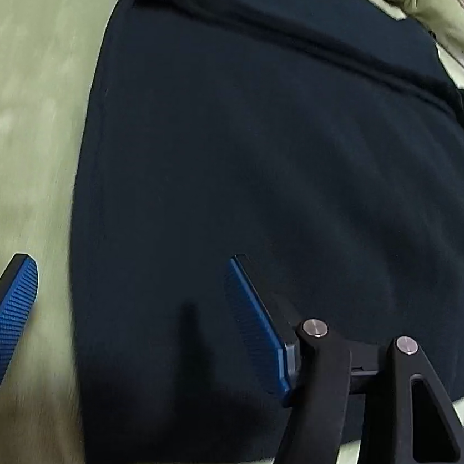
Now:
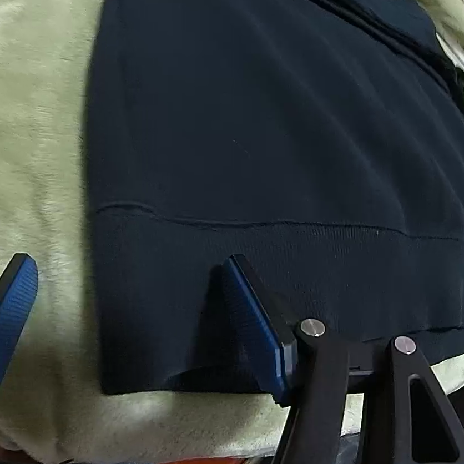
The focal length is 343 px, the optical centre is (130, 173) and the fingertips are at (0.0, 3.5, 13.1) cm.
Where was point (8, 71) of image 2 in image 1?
[2, 205]
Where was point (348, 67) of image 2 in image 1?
[336, 136]
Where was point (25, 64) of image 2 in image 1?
[17, 193]
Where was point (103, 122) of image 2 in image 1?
[87, 253]
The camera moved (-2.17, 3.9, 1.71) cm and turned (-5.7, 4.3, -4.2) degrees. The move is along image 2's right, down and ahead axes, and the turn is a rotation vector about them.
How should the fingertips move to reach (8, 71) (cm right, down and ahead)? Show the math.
Same point in image 1: (2, 205)
Lens distortion: too large to triangulate
Estimated depth: about 14.4 cm
Right of the camera: about -5.6 cm
Down from the camera: about -4.6 cm
From the fingertips = (right, down, depth) - fingertips = (-5.6, -4.6, 14.4) - (0.0, 3.5, 13.1) = (-5.6, -8.1, 1.3) cm
Would closing now pinch that exact spot? no
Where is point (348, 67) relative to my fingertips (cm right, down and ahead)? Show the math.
Same point in image 1: (336, 136)
Lens distortion: too large to triangulate
Estimated depth: about 20.5 cm
Right of the camera: about 16.0 cm
Down from the camera: about -7.7 cm
From the fingertips = (right, down, depth) - fingertips = (16.0, -7.7, 20.5) - (0.0, 3.5, 13.1) = (16.0, -11.2, 7.4) cm
Would closing now pinch that exact spot? no
